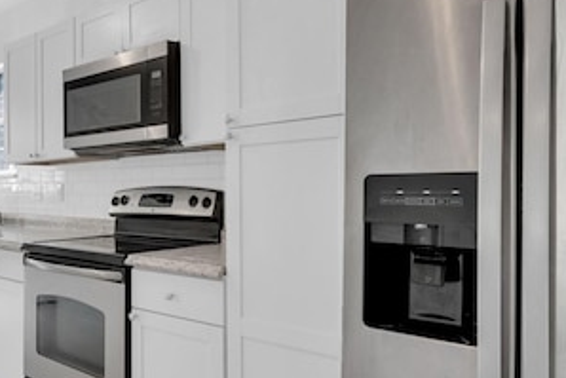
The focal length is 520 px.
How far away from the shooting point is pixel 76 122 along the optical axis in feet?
8.88

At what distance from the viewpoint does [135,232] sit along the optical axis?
2.71 meters

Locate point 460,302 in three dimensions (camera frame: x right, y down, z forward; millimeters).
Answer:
(366, 252, 1214)

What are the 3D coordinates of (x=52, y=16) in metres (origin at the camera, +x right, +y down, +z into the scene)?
(-1.74, -1.30, 3.70)

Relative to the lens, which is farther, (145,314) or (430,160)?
(145,314)

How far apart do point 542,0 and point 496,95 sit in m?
0.18

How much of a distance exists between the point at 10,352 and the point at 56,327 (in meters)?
0.56

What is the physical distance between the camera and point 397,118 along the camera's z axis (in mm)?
1278

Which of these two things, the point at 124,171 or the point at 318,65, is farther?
the point at 124,171

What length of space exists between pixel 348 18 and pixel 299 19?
0.36 meters

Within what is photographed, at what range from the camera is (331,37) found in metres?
1.62

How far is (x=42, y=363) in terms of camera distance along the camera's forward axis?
7.62 ft

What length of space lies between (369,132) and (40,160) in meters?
2.51

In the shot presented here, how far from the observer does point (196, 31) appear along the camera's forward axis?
2344mm

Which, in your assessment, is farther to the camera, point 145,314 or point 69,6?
point 69,6

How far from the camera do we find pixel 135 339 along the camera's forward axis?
2006 millimetres

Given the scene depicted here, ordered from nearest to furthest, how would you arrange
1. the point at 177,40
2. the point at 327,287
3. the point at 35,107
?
the point at 327,287
the point at 177,40
the point at 35,107

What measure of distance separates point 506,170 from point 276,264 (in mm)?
759

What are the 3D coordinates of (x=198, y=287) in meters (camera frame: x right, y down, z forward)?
(-0.32, 0.36, 1.84)

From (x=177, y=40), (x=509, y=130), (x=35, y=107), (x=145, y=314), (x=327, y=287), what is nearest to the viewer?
(x=509, y=130)

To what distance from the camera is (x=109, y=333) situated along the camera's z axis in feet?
6.76

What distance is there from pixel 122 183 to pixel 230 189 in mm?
1534

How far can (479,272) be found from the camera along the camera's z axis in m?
1.13
